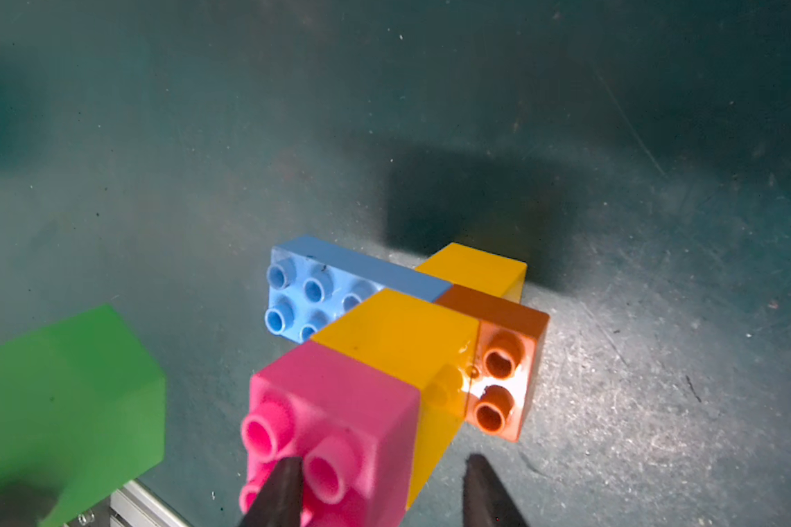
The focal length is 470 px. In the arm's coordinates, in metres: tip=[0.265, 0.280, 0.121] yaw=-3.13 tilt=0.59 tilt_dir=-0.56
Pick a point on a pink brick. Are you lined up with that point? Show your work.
Pink brick: at (334, 411)
Spot straight below the gripper: (372, 487)
Error right in the image: about -0.005 m
Error up in the image: about 0.017 m
Image right, in the arm's axes = (cos(yaw), sin(yaw)) = (cos(-3.13), sin(-3.13)) = (-1.000, -0.012)
Image up, in the arm's axes = (-sin(yaw), cos(yaw)) = (0.012, -1.000)
Move = error right * image right + error up * image up = -0.005 * (-1.000, -0.012) + 0.017 * (0.012, -1.000) = (0.005, -0.017) m
Goal = tip + move = (0.265, 0.280) + (0.005, -0.017) = (0.270, 0.263) m
Distance to move = sqrt(0.005^2 + (-0.017)^2) = 0.018 m
Lined up (within 0.02 m)? 0.018 < 0.02, so yes
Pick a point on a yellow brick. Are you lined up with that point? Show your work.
Yellow brick: at (477, 270)
Spot straight below the gripper: (372, 487)
Error right in the image: about -0.006 m (as if seen from straight overhead; perspective puts the point's pixel right of the landing spot)
Error up in the image: about 0.021 m
Image right, in the arm's axes = (cos(yaw), sin(yaw)) = (cos(-3.13), sin(-3.13)) = (-1.000, -0.012)
Image up, in the arm's axes = (-sin(yaw), cos(yaw)) = (0.012, -1.000)
Move = error right * image right + error up * image up = -0.006 * (-1.000, -0.012) + 0.021 * (0.012, -1.000) = (0.006, -0.021) m
Goal = tip + move = (0.265, 0.280) + (0.006, -0.021) = (0.271, 0.259) m
Distance to move = sqrt(0.006^2 + (-0.021)^2) = 0.022 m
Lined up (within 0.02 m)? 0.022 >= 0.02, so no
